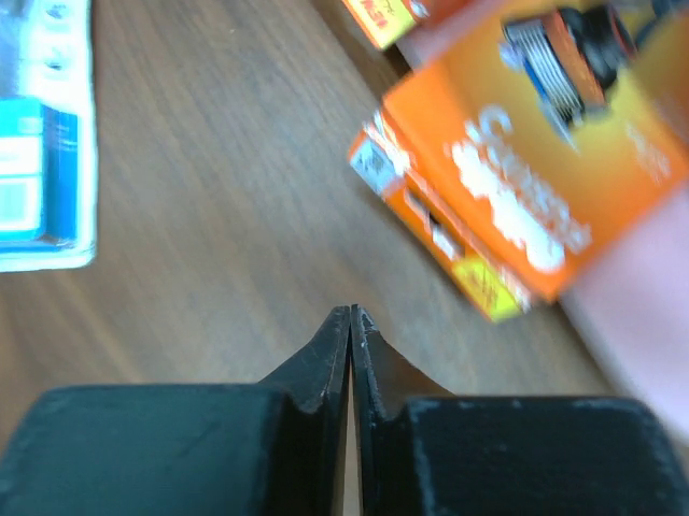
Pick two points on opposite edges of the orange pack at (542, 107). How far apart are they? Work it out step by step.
True size ≈ 9.8 cm
Opposite edges: (473, 30), (640, 217)
Apparent size = sqrt((640 - 473)^2 + (217 - 30)^2) = 251 px
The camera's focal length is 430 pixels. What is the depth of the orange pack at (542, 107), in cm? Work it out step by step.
Depth = focal length * true size / apparent size = 430 * 9.8 / 251 = 16.8 cm
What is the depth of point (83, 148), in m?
0.22
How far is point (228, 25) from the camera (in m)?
0.22
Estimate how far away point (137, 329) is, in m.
0.21
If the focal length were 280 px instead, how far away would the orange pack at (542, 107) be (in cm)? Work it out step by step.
Depth = focal length * true size / apparent size = 280 * 9.8 / 251 = 10.9 cm
